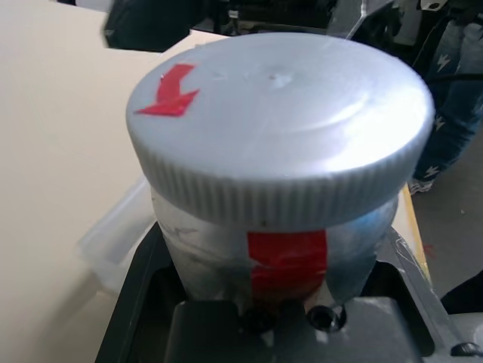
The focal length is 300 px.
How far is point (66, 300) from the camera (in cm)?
19.5
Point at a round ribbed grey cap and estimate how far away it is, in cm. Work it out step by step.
Pixel: (279, 125)
Opposite edges: (129, 131), (429, 131)
Size in the image = 429 - 129 = 300 px
Actual size ≈ 5.7 cm
Depth = focal length * actual size / size in the image = 300 * 5.7 / 300 = 5.7 cm
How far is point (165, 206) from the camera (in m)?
0.064
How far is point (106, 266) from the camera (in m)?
0.216
